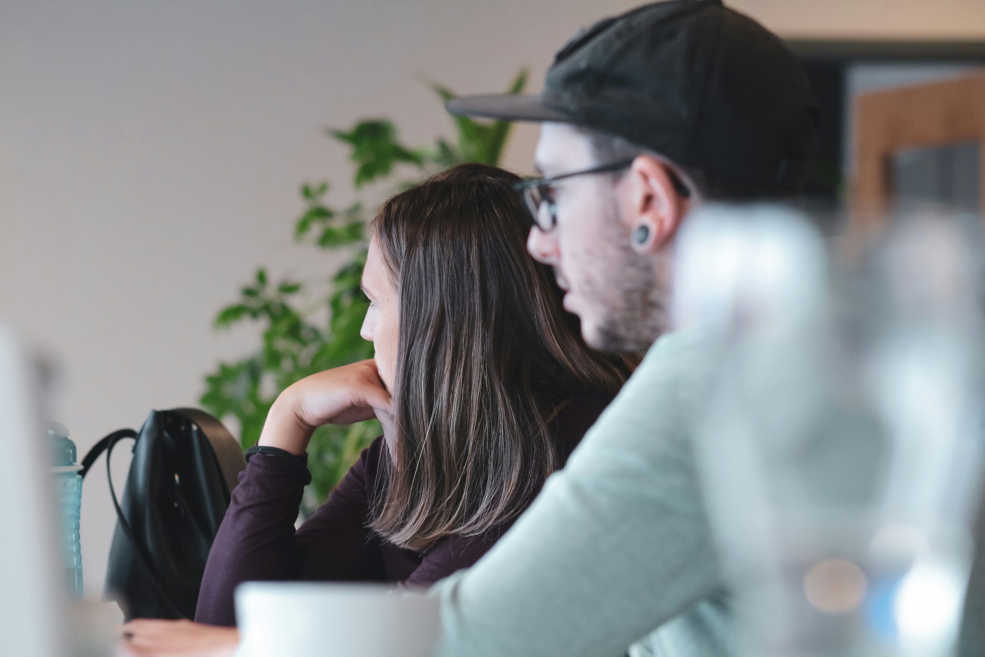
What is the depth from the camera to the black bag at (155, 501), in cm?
254.1
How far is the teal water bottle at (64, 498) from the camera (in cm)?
236.9
